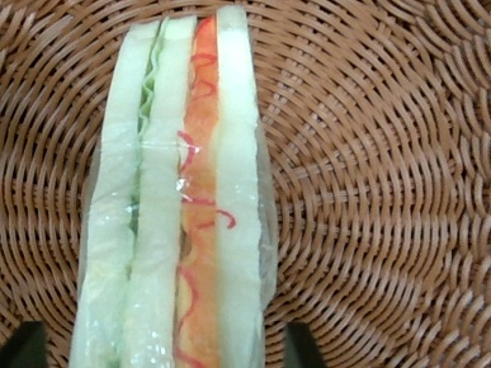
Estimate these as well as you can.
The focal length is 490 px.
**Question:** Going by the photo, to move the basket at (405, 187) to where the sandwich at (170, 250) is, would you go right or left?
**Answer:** left

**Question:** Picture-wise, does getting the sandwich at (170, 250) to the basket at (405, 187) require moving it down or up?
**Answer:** up

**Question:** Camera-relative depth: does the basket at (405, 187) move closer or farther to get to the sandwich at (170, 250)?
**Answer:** closer

